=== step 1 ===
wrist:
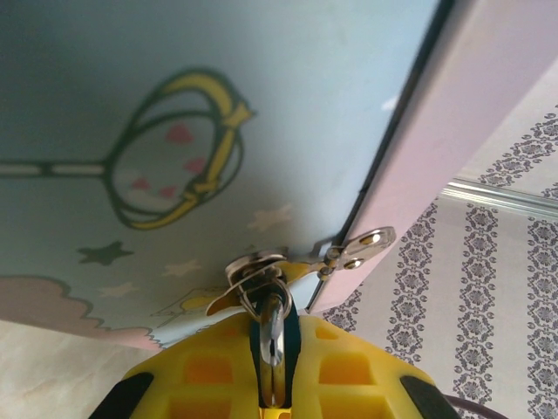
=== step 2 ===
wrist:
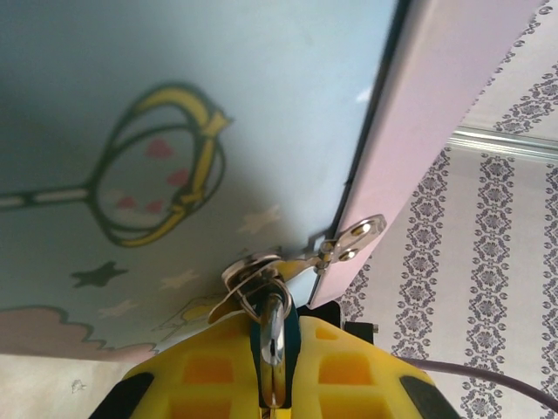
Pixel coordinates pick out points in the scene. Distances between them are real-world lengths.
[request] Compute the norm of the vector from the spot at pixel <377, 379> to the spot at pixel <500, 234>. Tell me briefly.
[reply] About 78.5 cm, straight-line.
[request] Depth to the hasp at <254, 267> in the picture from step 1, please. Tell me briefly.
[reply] Estimated at 7.1 cm.
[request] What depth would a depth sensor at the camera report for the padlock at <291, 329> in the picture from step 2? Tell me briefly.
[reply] Roughly 7.8 cm.
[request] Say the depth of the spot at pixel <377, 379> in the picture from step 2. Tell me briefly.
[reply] Approximately 6.2 cm.
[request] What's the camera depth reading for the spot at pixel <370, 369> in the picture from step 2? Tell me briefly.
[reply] Looks like 6.6 cm.
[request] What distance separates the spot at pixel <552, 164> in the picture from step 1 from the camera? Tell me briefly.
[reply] Close to 65.9 cm.
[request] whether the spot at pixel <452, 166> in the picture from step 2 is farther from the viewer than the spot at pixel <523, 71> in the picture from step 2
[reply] Yep.
